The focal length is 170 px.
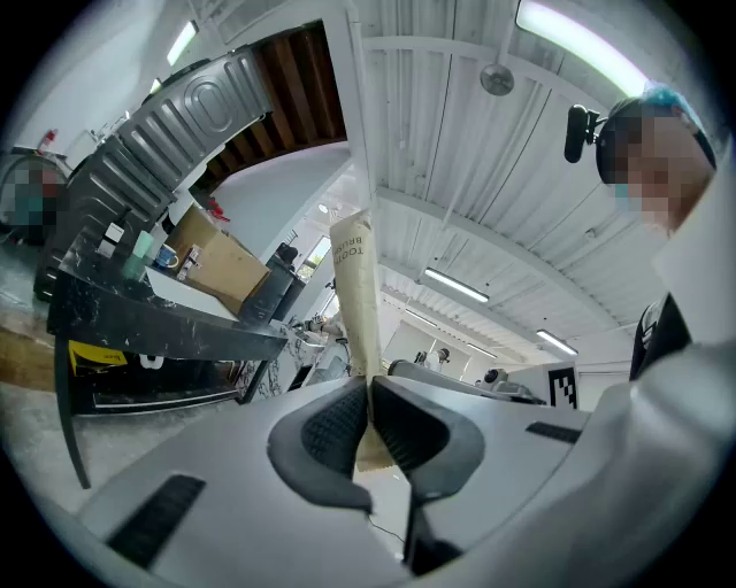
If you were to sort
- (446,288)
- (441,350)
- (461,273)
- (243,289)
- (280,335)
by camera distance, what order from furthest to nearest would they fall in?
1. (446,288)
2. (461,273)
3. (441,350)
4. (243,289)
5. (280,335)

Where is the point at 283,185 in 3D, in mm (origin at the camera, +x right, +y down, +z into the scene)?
(-887, -1167, 1564)

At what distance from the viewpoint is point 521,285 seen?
7.134 ft

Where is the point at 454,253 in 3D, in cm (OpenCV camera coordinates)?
(136.2, -65.1, 249.7)

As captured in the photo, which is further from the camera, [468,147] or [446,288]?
[446,288]

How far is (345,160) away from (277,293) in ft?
5.453

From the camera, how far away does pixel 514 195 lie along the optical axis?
126.7 centimetres

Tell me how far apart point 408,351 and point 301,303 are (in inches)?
136.28

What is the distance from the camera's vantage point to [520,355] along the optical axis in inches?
154.74

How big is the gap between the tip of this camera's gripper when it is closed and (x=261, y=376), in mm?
1052

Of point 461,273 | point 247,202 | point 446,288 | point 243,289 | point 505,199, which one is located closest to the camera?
point 243,289

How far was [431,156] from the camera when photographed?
141.5 centimetres

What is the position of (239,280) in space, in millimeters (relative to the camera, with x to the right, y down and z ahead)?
(-845, -95, 1004)

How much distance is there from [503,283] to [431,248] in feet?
4.414

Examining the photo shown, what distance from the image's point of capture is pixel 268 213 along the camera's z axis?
4.742ft

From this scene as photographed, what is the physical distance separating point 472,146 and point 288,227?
1.815 metres

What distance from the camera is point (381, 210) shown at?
252.4 centimetres

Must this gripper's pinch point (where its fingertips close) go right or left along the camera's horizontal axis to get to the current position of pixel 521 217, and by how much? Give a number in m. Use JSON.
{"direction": "right", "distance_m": 1.631}

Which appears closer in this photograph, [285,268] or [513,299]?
[285,268]

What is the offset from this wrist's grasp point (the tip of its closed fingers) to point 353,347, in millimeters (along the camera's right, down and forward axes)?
(-17, -19, 0)

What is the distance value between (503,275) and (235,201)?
3.773m

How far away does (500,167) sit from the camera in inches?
44.59

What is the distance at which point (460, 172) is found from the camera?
1.416 metres

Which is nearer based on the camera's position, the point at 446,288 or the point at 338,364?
the point at 338,364

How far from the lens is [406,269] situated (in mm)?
3651

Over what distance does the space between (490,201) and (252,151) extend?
9.153ft

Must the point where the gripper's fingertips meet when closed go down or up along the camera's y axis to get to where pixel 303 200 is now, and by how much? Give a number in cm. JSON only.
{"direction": "up", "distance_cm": 93.8}
